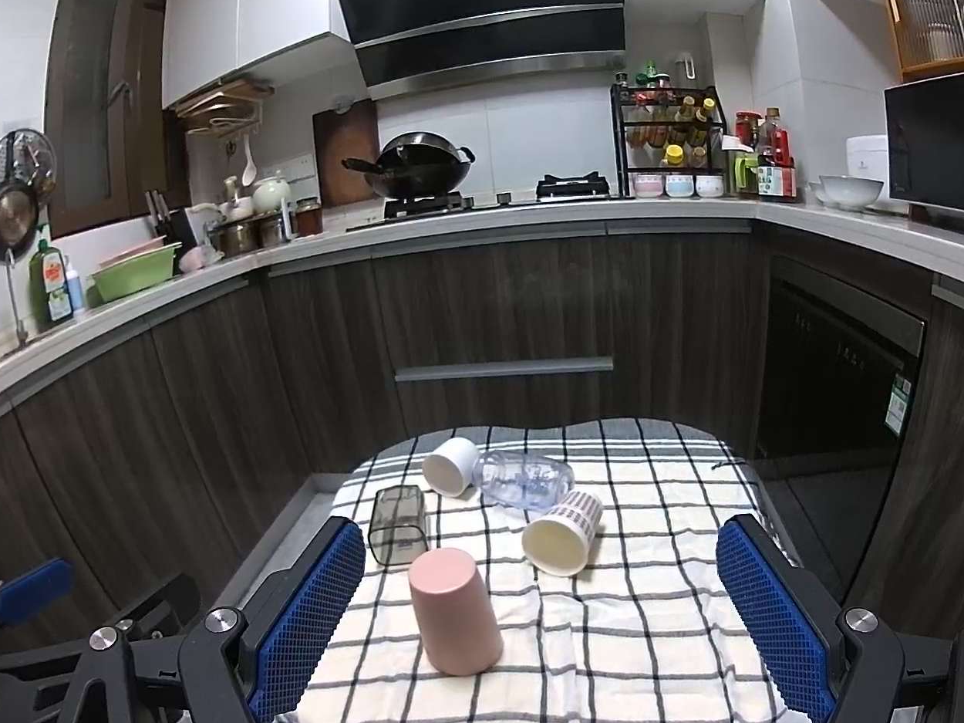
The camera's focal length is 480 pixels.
The dishwasher should sit in the middle of the final image. Trimming is not allowed, only adding canvas: which side, left or right? Right.
If they were exactly equal in size, which would fill more of the frame: the dishwasher or the smooth pink cup near x=462, y=637? The smooth pink cup.
If I drag the dishwasher straight away from the smooth pink cup near x=462, y=637, which way does it move in the image, right or left? Right.
Flicking between left and right images of a stereo camera here, which would appear to jump less: the white plastic cup near x=556, y=543 or the dishwasher? The dishwasher.
